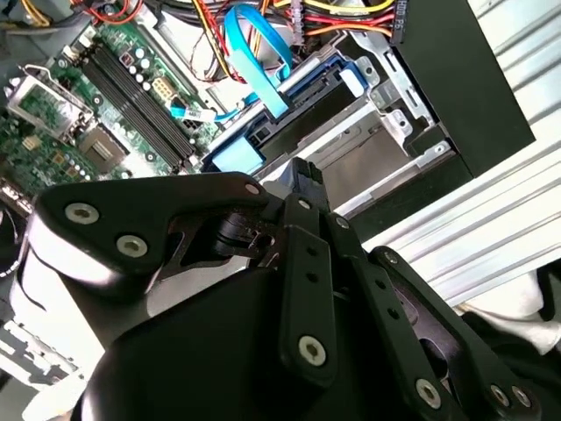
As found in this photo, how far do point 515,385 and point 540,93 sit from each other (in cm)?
34.8

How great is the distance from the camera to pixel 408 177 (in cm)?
20.1

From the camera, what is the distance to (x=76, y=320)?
6.7cm

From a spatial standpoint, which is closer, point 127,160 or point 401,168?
point 401,168

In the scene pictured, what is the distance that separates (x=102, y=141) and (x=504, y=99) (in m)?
0.361

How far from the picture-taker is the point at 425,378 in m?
0.072

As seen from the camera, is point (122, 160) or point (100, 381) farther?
point (122, 160)

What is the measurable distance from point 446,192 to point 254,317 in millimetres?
163

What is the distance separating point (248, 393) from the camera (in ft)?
0.200

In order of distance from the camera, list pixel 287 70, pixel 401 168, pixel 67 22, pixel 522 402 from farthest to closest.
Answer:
1. pixel 67 22
2. pixel 287 70
3. pixel 401 168
4. pixel 522 402

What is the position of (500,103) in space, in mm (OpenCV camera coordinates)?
(113, -54, 176)

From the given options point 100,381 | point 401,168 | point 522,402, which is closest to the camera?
point 100,381

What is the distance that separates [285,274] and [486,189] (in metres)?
0.376

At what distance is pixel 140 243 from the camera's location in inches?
2.89

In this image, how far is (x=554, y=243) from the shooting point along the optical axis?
1.313 ft

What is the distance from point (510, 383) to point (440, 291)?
15.38 inches

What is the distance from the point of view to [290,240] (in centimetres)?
9.4

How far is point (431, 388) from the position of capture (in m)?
0.070

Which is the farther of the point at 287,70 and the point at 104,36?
the point at 104,36

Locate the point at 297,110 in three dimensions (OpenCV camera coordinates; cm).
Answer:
(1.1, -5.8, 20.5)

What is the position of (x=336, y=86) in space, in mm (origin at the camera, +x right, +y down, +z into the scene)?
(32, -70, 197)

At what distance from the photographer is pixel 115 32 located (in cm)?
31.9
